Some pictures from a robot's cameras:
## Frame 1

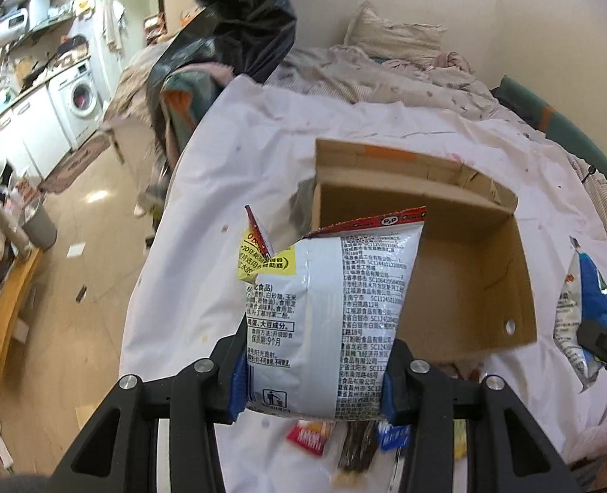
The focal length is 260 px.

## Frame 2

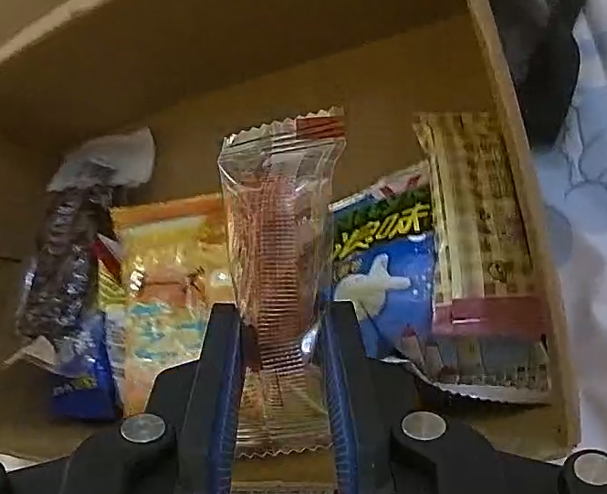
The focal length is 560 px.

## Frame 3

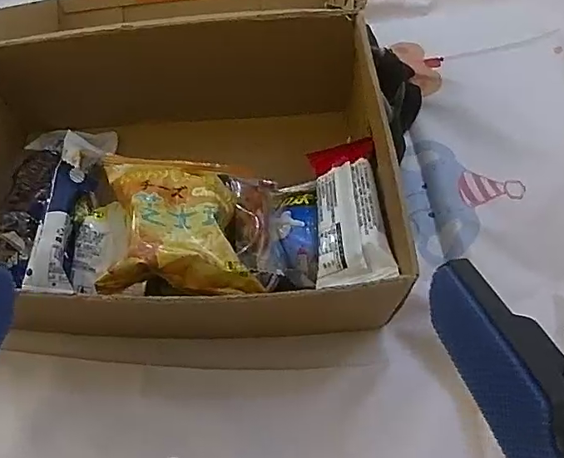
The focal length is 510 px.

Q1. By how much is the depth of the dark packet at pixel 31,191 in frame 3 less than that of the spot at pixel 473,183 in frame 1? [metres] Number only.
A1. 0.068

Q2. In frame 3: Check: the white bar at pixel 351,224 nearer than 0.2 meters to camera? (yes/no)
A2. no

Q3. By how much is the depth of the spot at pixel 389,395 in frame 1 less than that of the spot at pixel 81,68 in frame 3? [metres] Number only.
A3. 0.260

